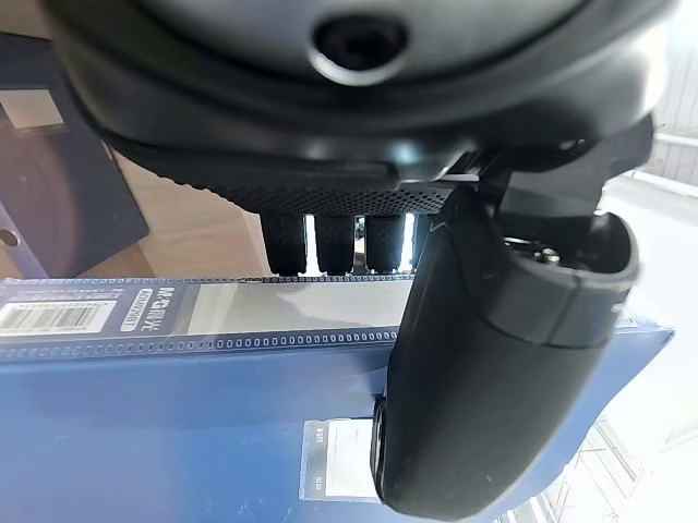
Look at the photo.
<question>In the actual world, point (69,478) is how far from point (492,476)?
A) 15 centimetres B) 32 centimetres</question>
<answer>A</answer>
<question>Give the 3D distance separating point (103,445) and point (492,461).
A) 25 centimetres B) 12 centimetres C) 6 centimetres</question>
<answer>B</answer>
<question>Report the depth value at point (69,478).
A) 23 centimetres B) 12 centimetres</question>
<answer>B</answer>
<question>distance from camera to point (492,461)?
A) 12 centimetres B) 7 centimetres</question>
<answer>B</answer>
